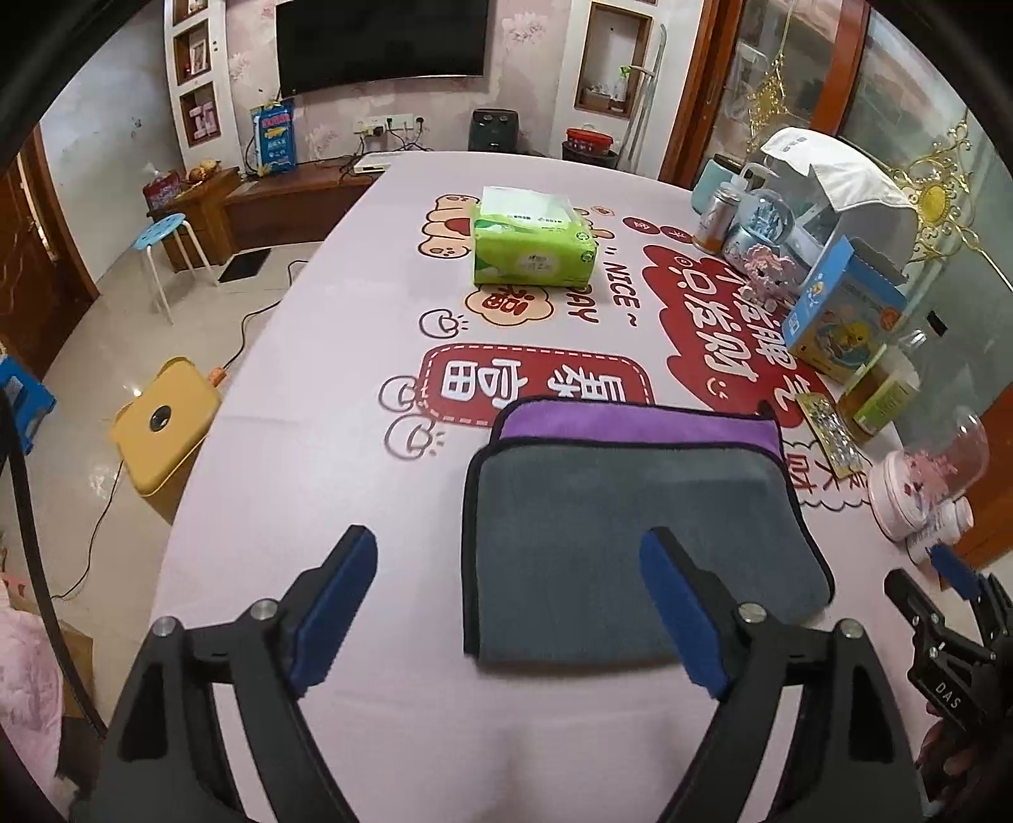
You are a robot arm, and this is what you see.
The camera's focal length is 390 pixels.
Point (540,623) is 2.7 centimetres above the table.
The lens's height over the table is 26.0 centimetres.
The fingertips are 13.2 centimetres off the table.
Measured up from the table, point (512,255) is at 4.3 centimetres.
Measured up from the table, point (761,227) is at 8.9 centimetres.
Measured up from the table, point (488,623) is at 3.2 centimetres.
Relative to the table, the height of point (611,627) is 2.4 centimetres.
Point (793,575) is 2.2 centimetres above the table.
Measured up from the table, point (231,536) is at 0.0 centimetres.
